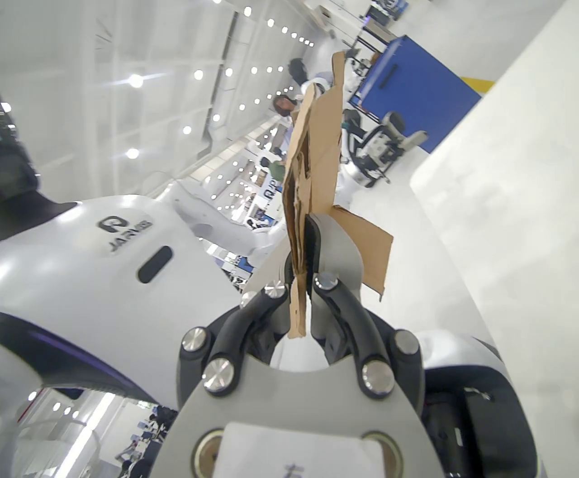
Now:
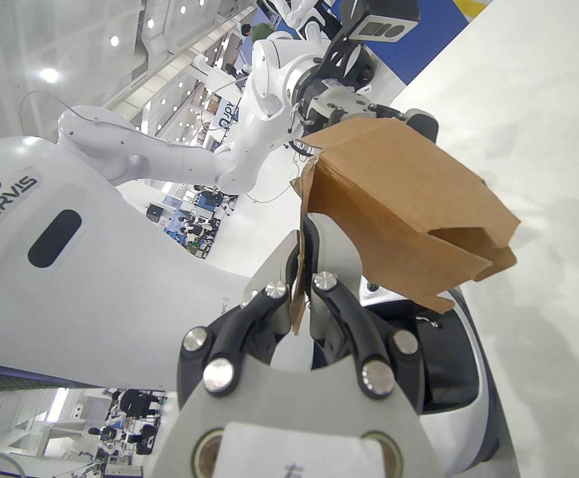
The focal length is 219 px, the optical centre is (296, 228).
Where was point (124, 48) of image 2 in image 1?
[194, 136]
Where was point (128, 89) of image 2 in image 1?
[193, 167]
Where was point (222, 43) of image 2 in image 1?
[271, 131]
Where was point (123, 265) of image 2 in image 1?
[194, 292]
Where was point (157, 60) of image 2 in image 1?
[218, 145]
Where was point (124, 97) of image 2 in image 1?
[189, 173]
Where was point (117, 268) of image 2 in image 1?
[190, 294]
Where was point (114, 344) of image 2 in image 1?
[177, 357]
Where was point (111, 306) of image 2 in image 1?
[181, 323]
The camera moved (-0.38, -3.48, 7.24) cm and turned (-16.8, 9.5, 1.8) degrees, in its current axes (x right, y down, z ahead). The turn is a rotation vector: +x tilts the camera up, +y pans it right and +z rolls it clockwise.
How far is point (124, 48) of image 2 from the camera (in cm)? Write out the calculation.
In image 1: (194, 136)
Lens distortion: too large to triangulate
Depth ~ 407.0 cm
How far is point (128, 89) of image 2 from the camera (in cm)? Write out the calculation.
In image 1: (193, 167)
Lens distortion: too large to triangulate
Depth ~ 458.1 cm
